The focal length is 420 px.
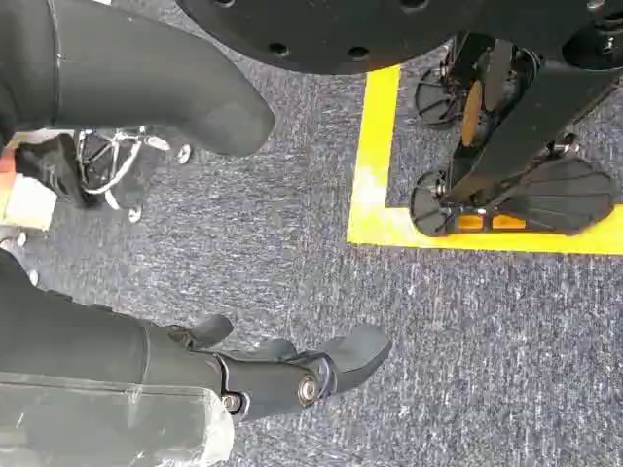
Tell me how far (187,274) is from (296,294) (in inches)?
10.59

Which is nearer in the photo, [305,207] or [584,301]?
[584,301]

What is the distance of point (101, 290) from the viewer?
99.4 centimetres

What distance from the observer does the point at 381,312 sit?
642 mm

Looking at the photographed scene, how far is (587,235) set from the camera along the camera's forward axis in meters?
0.54

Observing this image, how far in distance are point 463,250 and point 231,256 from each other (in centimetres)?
42.3

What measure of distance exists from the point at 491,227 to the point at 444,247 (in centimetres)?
6.8

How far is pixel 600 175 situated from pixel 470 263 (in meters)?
0.18

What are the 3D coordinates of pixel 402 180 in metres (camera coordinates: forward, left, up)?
(0.674, -0.141, 0.083)

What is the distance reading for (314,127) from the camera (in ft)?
2.56

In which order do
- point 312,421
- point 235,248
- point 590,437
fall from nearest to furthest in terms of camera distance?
point 590,437 < point 312,421 < point 235,248

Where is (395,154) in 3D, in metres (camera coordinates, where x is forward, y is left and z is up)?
(0.689, -0.133, 0.127)

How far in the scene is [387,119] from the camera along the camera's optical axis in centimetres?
71.0

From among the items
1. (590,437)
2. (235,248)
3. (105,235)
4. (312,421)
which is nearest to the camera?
(590,437)

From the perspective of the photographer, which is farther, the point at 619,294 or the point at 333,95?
the point at 333,95

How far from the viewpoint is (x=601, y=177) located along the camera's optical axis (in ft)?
1.74

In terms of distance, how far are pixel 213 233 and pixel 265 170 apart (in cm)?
16.6

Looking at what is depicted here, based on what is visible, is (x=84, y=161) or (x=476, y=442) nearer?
(x=476, y=442)

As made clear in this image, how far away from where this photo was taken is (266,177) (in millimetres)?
812

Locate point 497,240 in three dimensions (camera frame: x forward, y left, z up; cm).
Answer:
(58.5, -24.8, -1.0)

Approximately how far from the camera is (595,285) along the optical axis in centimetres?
52.0

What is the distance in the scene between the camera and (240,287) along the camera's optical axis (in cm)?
78.4

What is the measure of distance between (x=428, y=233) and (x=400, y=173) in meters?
0.11
